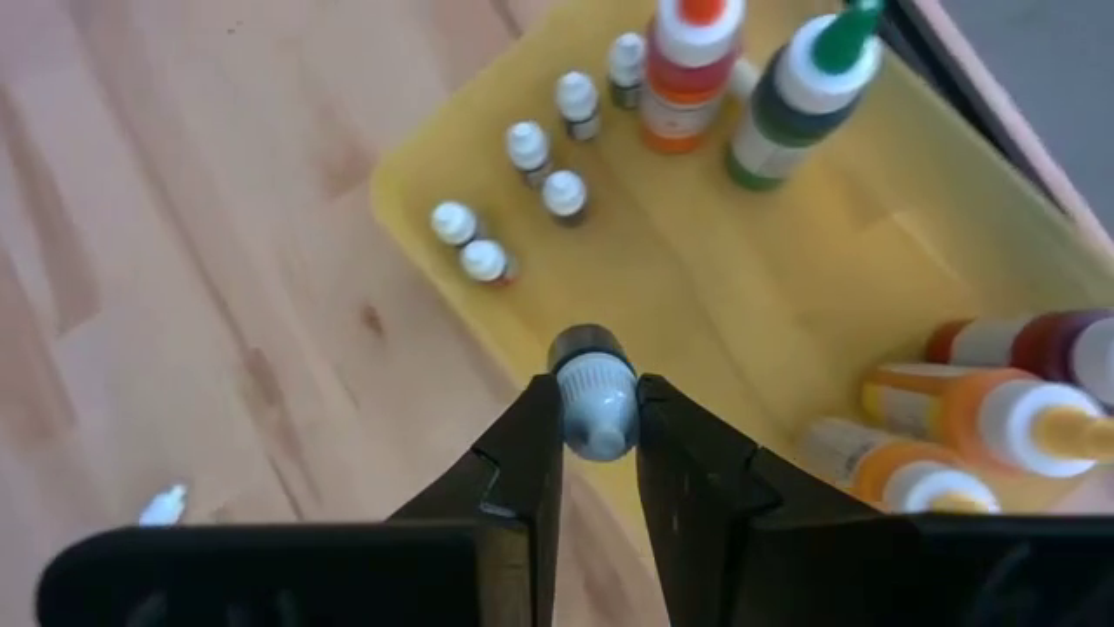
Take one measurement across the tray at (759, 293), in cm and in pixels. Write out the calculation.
Real span ≈ 30.5 cm
Opposite edges: (411, 139), (1037, 309)
Span in the image = √((1037 − 411)² + (309 − 139)²) = 649 px
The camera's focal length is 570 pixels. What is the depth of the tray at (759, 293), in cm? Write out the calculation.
Depth = focal length × real span / span in the image = 570 × 30.5 / 649 = 26.8 cm
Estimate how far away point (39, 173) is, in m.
0.324
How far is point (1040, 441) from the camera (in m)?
0.161
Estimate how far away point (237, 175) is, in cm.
30.9
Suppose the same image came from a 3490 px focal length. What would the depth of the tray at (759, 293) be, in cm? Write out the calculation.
Depth = focal length × real span / span in the image = 3490 × 30.5 / 649 = 164.0 cm
